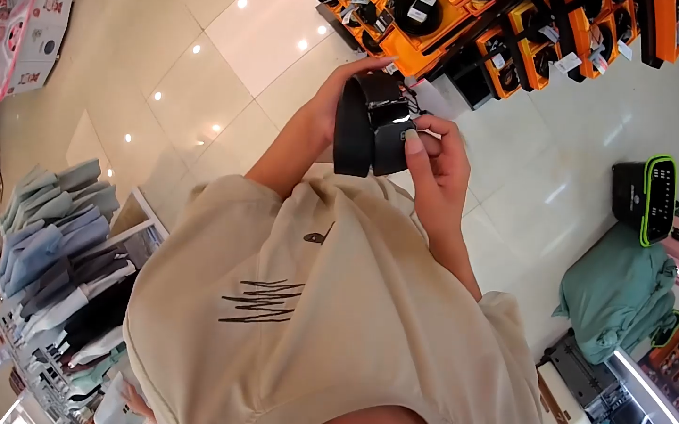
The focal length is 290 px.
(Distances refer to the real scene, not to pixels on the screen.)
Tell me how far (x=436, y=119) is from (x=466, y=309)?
20.8 centimetres

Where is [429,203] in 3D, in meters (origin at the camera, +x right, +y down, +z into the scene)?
(0.087, -0.008, 0.272)

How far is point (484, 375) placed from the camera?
224 millimetres

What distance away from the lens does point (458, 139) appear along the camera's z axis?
0.25 m

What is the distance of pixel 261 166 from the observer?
0.36 m

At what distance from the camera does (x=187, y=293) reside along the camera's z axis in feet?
0.64

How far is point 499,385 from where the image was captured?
22.1 cm

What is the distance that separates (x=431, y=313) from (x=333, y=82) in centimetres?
27.2

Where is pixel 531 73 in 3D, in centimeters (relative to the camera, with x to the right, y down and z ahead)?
(60.6, -43.9, 70.3)

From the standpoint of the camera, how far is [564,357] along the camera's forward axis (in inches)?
57.10

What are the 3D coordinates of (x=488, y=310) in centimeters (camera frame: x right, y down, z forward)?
(22.1, 15.5, 38.5)

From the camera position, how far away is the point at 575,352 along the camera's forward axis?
137.9cm

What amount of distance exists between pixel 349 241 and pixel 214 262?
13.4 cm

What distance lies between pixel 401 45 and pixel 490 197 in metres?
0.99

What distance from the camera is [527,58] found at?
0.67 metres

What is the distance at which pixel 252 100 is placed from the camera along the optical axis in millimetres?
1413
